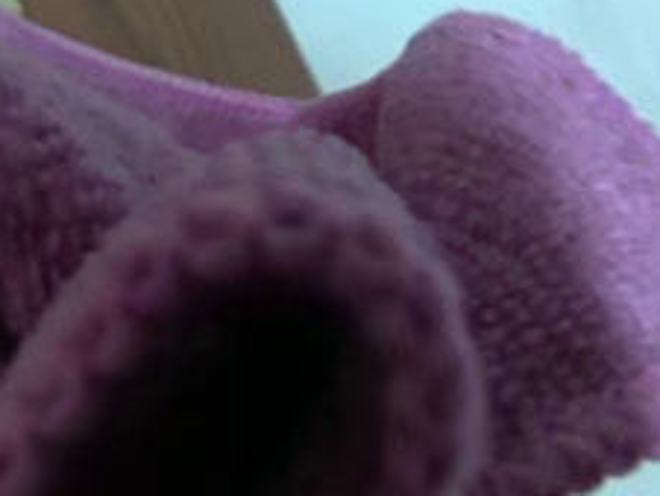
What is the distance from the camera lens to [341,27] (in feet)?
1.218

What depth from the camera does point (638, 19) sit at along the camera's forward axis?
33.5cm

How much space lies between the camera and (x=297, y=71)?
1.156 feet

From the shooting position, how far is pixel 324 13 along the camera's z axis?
37.1 cm

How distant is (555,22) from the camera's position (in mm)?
347
